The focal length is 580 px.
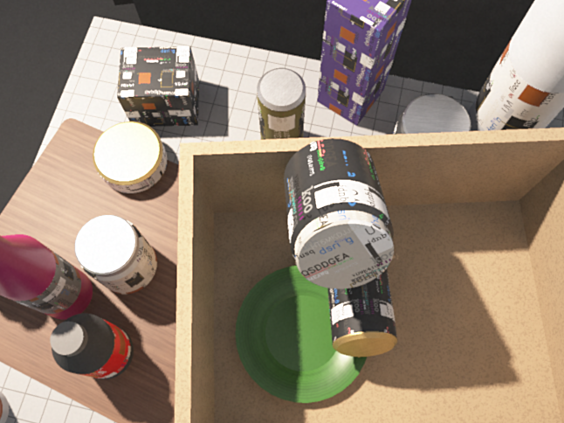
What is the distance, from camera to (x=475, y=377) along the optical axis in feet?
2.089

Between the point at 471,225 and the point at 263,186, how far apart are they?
0.861 ft

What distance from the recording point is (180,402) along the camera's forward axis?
0.471m

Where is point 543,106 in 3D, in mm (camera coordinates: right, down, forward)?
(277, -111, 609)

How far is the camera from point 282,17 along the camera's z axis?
898 mm

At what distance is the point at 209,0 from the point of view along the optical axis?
0.901 metres

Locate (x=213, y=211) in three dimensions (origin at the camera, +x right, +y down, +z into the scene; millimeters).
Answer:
(-83, 0, 698)

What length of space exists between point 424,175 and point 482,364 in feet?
0.729

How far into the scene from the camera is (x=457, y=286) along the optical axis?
671mm

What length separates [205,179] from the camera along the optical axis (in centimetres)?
60.3

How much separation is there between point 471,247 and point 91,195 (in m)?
0.466

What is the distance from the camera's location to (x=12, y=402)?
2.083 feet

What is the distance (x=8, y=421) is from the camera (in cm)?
62.8

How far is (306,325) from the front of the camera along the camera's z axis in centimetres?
65.3

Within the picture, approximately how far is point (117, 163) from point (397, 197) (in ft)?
1.102

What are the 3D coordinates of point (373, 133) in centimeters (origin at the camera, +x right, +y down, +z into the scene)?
(11.8, -10.1, 74.2)
